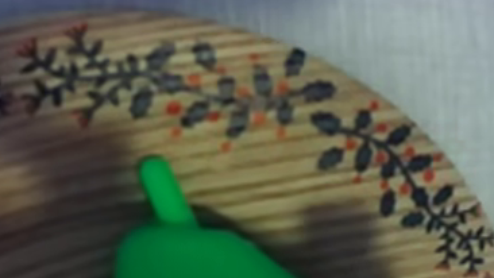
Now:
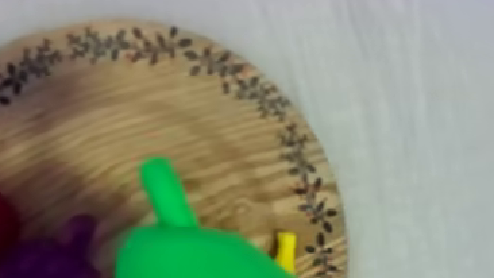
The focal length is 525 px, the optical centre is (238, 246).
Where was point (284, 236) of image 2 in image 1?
out of view
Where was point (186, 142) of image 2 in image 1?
out of view
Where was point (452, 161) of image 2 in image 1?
out of view
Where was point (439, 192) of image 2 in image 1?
out of view
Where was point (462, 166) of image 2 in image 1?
out of view
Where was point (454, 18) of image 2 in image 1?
out of view
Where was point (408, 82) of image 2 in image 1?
out of view
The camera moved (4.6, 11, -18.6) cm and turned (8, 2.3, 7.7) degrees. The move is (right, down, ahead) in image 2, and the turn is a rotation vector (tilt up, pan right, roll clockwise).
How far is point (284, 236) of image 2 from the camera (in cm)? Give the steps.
In image 1: out of view, so can't triangulate
Depth ≈ 36.5 cm
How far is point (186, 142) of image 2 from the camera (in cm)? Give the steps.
In image 1: out of view, so can't triangulate
Depth ≈ 34.8 cm
